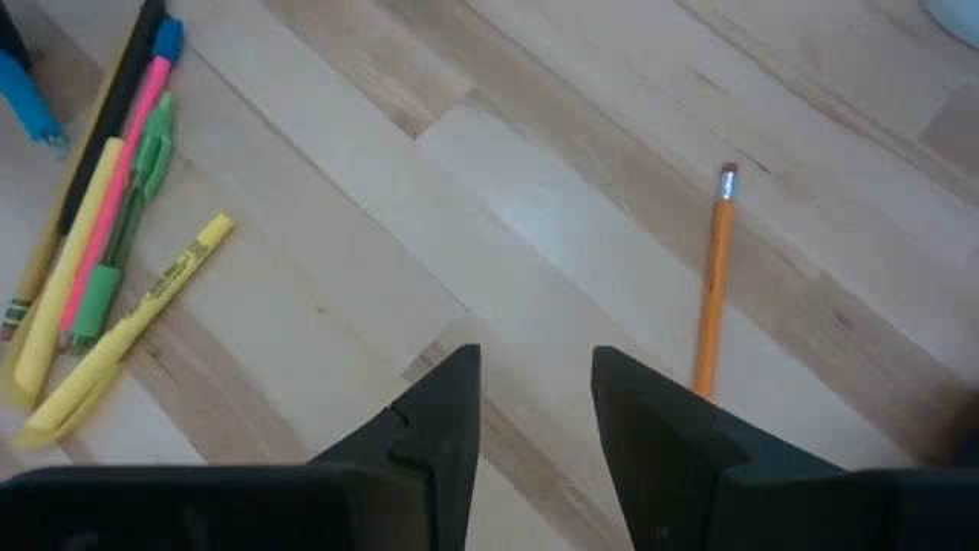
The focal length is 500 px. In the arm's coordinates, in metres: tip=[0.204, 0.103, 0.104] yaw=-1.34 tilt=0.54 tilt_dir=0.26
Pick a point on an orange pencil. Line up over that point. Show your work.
Orange pencil: at (712, 283)
Going straight down, the gripper lands at: (517, 366)
Offset right in the picture ≈ 0.093 m
Offset up in the picture ≈ 0.039 m
Picture right, in the arm's axes = (cos(yaw), sin(yaw)) = (cos(-1.34), sin(-1.34)) = (0.229, -0.973)
Picture up, in the arm's axes = (-sin(yaw), cos(yaw)) = (0.973, 0.229)
Move = offset right * picture right + offset up * picture up = 0.093 * (0.229, -0.973) + 0.039 * (0.973, 0.229) = (0.059, -0.082) m
New position = tip + move = (0.204, 0.103) + (0.059, -0.082) = (0.263, 0.021) m
Distance to move = sqrt(0.059^2 + (-0.082)^2) = 0.101 m
Lined up to begin with (within 0.02 m)? 0.101 >= 0.02, so no
